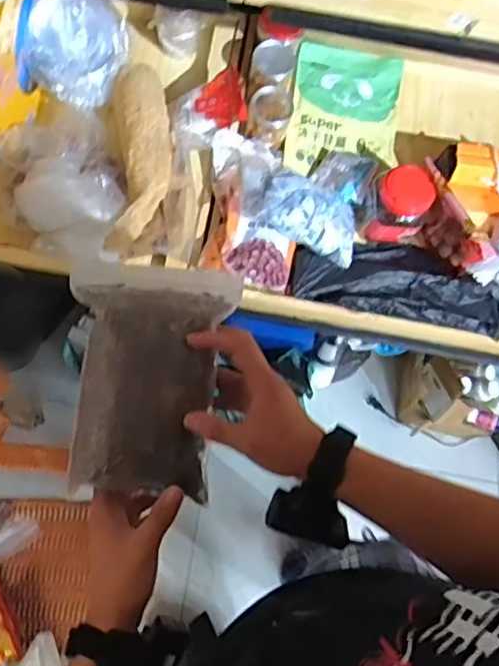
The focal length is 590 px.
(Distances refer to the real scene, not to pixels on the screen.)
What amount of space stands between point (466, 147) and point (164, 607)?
1.274 metres

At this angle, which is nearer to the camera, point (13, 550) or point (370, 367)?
point (13, 550)

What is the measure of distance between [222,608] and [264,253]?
98.5 centimetres

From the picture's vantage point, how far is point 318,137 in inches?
48.91

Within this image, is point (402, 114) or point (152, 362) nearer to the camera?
point (152, 362)

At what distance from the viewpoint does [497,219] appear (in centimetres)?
124.3

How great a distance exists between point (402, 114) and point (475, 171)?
0.259 meters

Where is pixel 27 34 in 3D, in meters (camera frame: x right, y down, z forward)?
(-0.416, -0.560, 1.034)

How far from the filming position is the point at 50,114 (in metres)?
1.183

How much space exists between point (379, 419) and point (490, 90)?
93.1 centimetres

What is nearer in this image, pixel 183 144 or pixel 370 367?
pixel 183 144

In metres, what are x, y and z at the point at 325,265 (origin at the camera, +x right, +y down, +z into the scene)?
(0.143, -0.129, 1.124)

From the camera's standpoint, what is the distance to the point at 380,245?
47.35 inches

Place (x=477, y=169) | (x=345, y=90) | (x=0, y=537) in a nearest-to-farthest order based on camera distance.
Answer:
(x=0, y=537) → (x=477, y=169) → (x=345, y=90)

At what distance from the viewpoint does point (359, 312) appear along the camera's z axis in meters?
1.098

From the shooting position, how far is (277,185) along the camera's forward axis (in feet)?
3.561

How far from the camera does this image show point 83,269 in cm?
104.2

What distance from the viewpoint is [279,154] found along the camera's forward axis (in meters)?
1.205

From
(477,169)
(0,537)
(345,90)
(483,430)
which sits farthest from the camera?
(483,430)

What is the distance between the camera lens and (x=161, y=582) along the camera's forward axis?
1.530 meters

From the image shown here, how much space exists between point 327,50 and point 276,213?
485 mm

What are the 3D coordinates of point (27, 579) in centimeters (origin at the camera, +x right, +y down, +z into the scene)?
(-41.0, 45.1, 109.1)

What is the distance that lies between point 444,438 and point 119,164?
1218 millimetres
